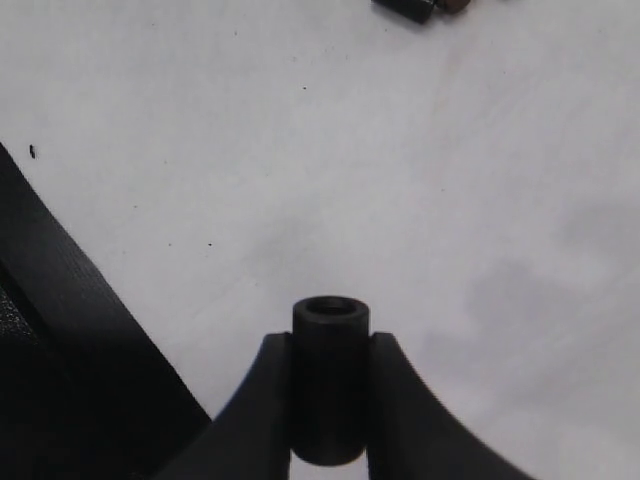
The camera's distance to the sleeve at x=330, y=380 comes out to 10 centimeters.
The camera depth at the point at x=33, y=464 is 29 centimeters.
Looking through the camera, the point at x=339, y=262 is about 28 centimeters away.
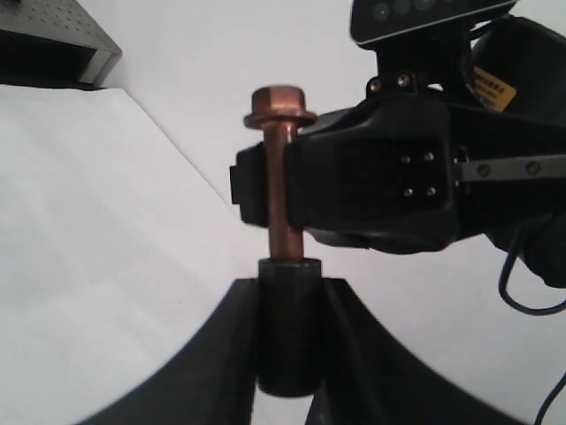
The camera's distance to the bolt at x=285, y=240 comes out to 11 centimeters.
The camera depth at the point at x=484, y=340 is 66 centimeters.
Looking through the camera, the sleeve at x=286, y=305 is about 10 centimeters away.
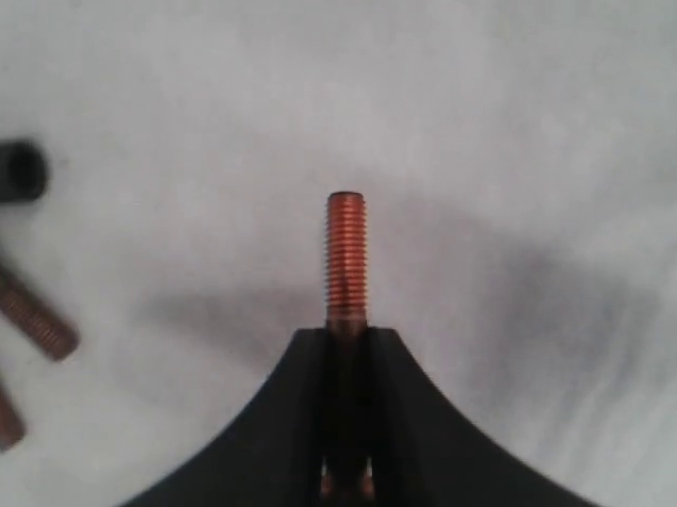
The camera's distance to the copper bolt at x=347, y=256 comes out to 11 centimeters.
The camera depth at the point at x=78, y=190 is 15 centimeters.
Looking through the camera, the point at x=209, y=474 is about 7 centimeters away.
